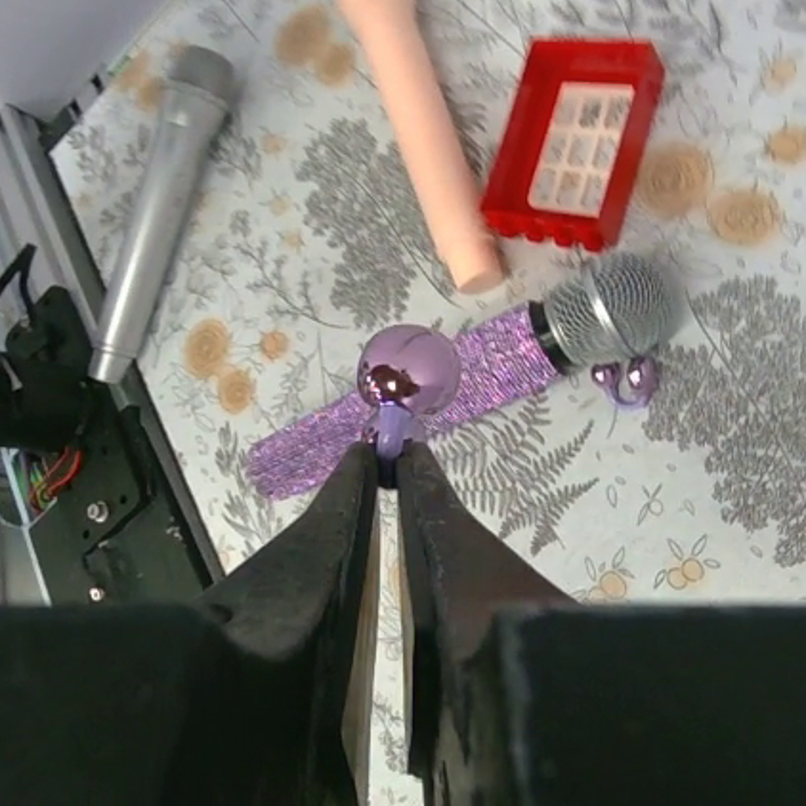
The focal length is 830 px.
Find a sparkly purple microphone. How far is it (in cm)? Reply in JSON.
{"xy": [608, 314], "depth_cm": 36.1}
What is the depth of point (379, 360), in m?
0.140
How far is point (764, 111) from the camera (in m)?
0.392
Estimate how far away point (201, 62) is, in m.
0.548
